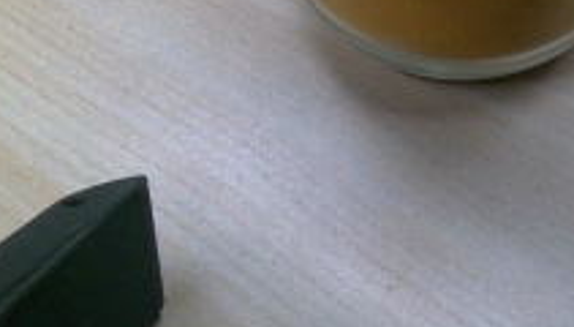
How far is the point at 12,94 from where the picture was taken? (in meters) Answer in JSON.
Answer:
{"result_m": 0.162}
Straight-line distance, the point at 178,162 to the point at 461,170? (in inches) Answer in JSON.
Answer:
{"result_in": 2.6}
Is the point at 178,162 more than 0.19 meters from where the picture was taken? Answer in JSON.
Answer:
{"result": false}
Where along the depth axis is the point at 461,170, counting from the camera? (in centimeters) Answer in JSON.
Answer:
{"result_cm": 13.4}
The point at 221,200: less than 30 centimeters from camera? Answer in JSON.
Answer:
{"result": true}
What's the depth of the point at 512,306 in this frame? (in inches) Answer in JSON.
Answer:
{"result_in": 4.6}
